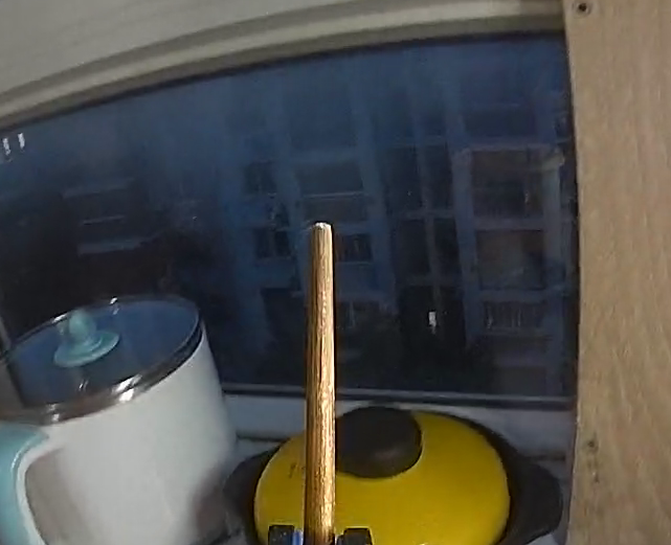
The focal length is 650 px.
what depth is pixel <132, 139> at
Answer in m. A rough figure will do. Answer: Approximately 0.51 m.
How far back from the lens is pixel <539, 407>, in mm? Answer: Around 489 mm.
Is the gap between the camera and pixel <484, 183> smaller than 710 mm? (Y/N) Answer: Y
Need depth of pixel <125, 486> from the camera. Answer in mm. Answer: Estimated at 374 mm.
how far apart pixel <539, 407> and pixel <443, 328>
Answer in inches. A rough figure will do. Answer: Roughly 4 in.
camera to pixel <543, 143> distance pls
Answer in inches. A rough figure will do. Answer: Looks like 16 in.
